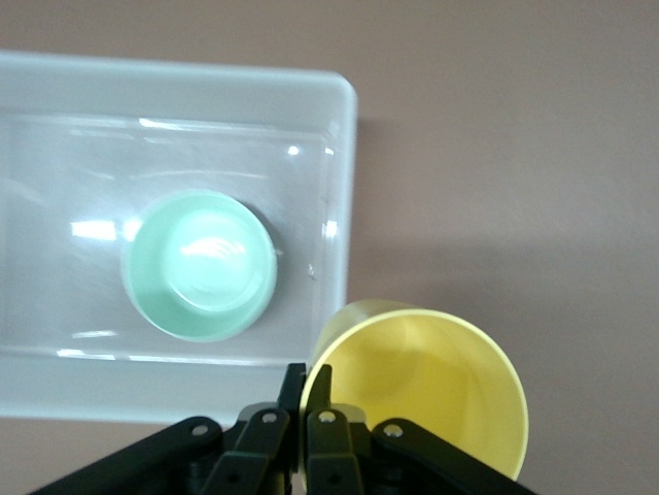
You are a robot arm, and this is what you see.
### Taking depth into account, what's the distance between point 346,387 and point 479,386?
Just about 6.8 cm.

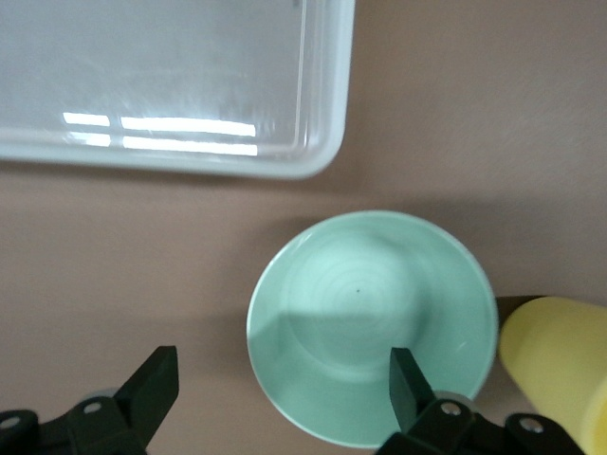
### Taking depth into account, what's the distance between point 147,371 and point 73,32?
Just about 18.4 cm.

